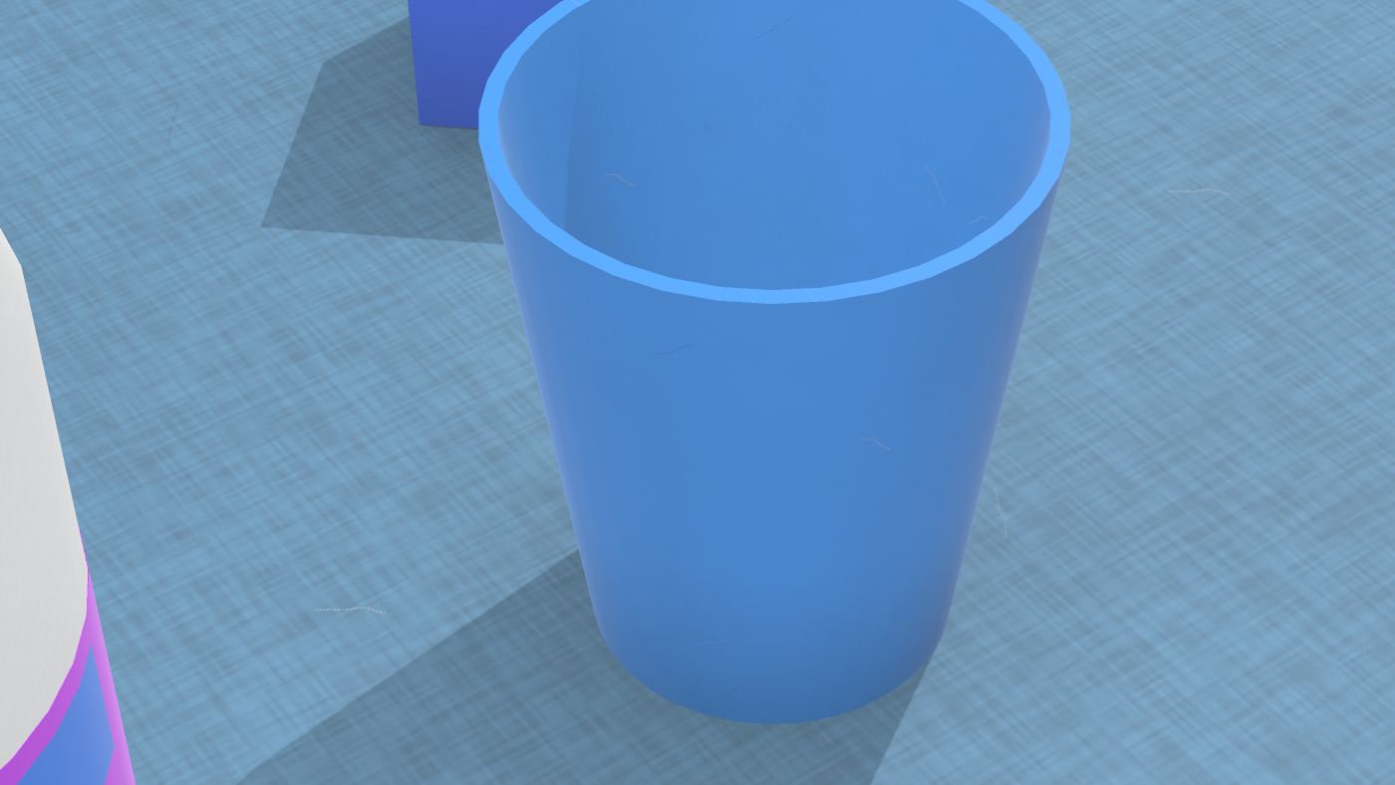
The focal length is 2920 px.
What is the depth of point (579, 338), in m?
0.431
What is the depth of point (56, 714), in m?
0.293
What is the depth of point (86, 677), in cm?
30.1
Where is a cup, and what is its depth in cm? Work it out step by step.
Pixel: (773, 413)
Opposite edges: (533, 362), (1012, 362)
Apparent span = 1012 - 533 = 479 px
Real span ~ 7.4 cm
Depth = focal length * real span / apparent span = 2920 * 7.4 / 479 = 45.1 cm
